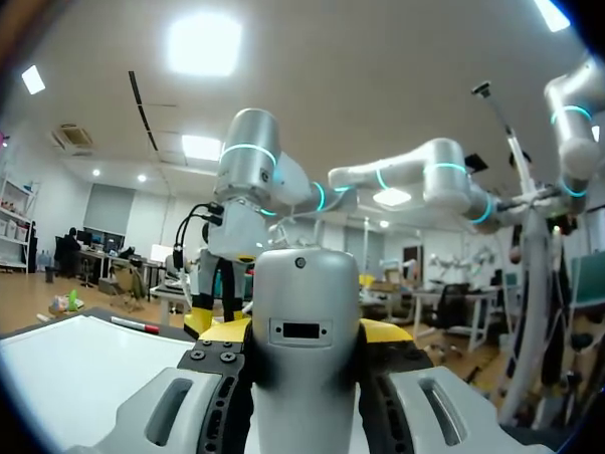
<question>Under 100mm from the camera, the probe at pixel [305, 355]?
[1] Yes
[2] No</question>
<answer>1</answer>
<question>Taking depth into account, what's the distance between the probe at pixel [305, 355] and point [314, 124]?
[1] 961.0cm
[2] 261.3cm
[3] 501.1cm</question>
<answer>2</answer>
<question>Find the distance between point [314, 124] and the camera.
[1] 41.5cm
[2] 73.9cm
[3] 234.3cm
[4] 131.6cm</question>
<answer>3</answer>
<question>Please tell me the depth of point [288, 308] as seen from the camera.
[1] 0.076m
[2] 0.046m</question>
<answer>1</answer>
